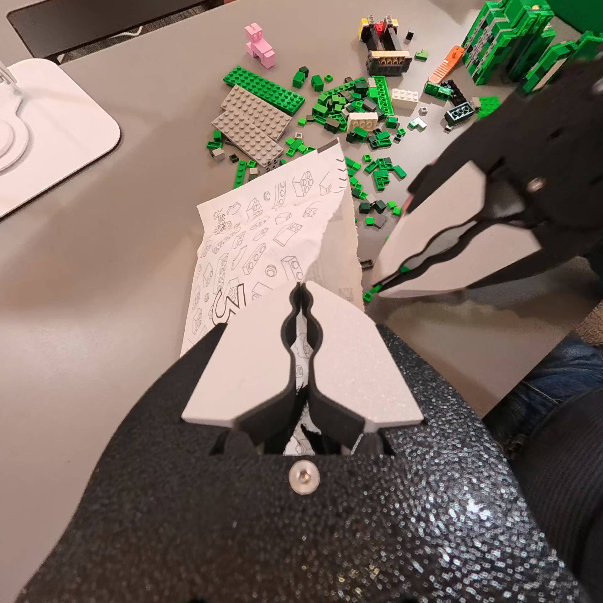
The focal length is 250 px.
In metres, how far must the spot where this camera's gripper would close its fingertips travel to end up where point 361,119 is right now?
0.252

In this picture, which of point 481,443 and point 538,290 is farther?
point 538,290

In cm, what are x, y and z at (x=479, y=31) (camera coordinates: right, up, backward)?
(22.3, 33.9, -31.8)

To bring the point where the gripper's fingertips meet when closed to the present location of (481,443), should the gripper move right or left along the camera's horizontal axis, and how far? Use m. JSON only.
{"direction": "right", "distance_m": 0.042}

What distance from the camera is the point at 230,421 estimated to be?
0.207 ft

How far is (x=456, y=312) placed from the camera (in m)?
0.249

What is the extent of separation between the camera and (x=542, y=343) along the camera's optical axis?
0.805 ft

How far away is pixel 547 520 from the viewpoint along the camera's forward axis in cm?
21.2

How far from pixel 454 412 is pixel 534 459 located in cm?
29.1

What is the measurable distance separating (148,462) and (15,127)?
39.9 cm

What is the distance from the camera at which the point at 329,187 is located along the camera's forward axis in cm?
16.3

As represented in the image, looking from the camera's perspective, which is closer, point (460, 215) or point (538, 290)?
point (460, 215)

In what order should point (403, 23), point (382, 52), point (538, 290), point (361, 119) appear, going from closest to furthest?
point (538, 290) < point (361, 119) < point (382, 52) < point (403, 23)

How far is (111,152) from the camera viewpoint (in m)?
0.272

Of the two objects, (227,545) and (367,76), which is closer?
(227,545)

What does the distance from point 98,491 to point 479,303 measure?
300mm

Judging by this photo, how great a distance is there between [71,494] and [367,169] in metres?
0.395

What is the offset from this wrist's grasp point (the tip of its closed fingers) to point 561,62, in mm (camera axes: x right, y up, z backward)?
(305, 272, -153)

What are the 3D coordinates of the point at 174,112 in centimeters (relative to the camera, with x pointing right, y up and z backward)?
(-14.7, 21.8, -29.2)

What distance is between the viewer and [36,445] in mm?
197

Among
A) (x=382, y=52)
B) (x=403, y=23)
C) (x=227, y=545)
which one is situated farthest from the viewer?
(x=403, y=23)

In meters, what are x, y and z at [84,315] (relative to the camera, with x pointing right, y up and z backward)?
(-0.193, -0.012, -0.226)

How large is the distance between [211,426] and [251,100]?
351 millimetres

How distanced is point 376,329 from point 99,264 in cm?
26.5

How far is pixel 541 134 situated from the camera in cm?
12.5

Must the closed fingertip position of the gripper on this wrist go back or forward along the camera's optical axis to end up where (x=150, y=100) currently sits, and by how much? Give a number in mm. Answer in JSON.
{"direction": "forward", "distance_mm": 151}

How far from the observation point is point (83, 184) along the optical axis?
0.260m
